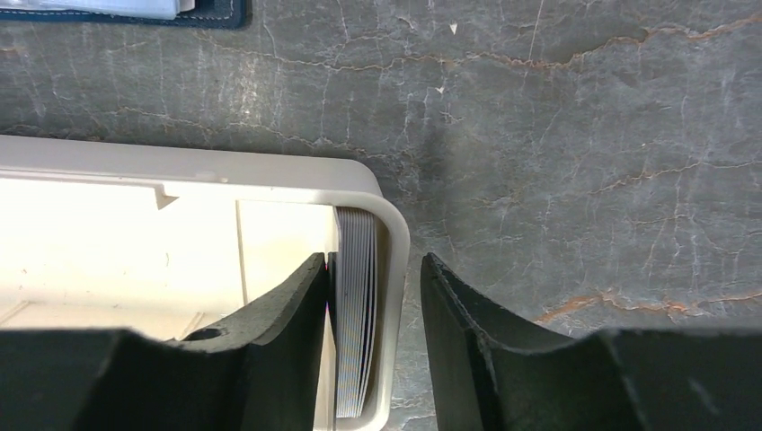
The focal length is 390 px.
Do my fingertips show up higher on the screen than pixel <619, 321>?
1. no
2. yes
2. yes

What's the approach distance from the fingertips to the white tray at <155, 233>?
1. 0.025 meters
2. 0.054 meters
1. 0.025 meters

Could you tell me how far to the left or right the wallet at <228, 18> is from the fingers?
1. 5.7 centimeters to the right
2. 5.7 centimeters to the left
2. 5.7 centimeters to the left

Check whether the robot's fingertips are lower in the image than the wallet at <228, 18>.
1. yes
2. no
1. yes

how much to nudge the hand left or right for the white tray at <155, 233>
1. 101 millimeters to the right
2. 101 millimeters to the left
2. 101 millimeters to the left

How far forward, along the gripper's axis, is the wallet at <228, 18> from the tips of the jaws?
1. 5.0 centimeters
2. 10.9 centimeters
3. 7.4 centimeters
3. 7.4 centimeters

